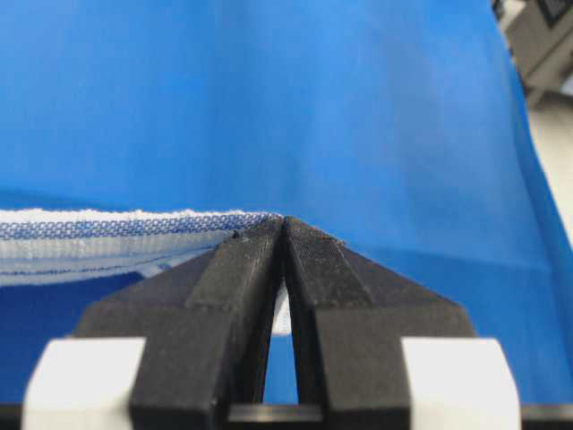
The z-distance from the camera to the point at (485, 124) is 409 mm.
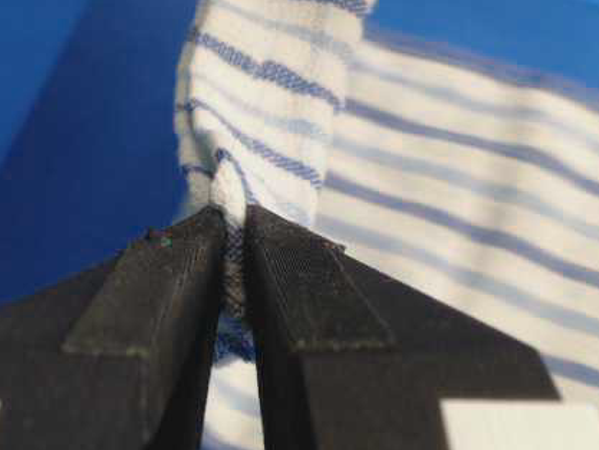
The z-distance from the camera to the point at (193, 259) is 116 mm.
